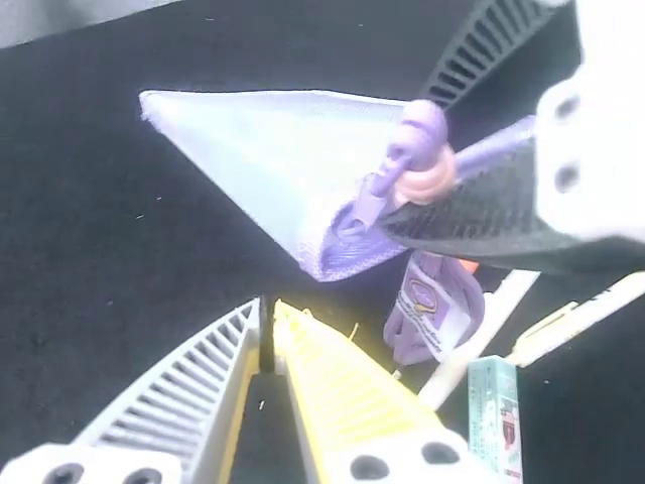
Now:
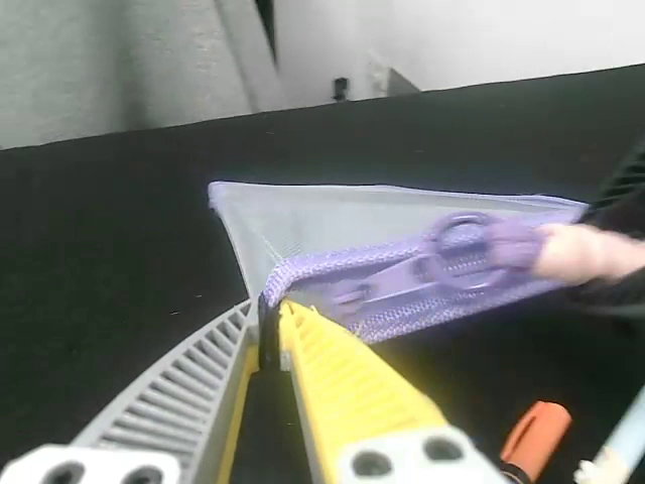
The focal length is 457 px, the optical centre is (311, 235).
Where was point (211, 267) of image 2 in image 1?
[170, 177]
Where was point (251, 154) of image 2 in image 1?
[190, 54]
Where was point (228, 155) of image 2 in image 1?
[167, 59]
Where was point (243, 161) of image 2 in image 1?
[183, 63]
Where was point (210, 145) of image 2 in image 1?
[146, 49]
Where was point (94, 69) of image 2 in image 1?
out of view
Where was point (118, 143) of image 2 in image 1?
[52, 60]
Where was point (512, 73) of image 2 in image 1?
out of view
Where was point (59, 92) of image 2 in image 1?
out of view
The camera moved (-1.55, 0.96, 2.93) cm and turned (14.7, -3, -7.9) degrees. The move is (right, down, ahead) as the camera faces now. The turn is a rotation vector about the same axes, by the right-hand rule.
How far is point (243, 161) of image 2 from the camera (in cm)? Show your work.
Same point in image 1: (183, 63)
Lens distortion: small
Without the rotation = (183, 63) rotated by (-14.7, 3, 7.9) degrees = (231, 176)
Disparity in y = 176 - 161 = 15 px
Pixels from centre = 176 - 235 = -59 px
Depth = (focal length * move down - pixels from centre * move ahead) / disparity = (457 * 0.96 - (-59) * 2.93) / 15 = (438.72 - (-172.87)) / 15 = 611.59 / 15 = 40.8 cm
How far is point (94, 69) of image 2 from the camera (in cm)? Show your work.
Same point in image 1: out of view, so can't triangulate
Depth ~ 48.3 cm
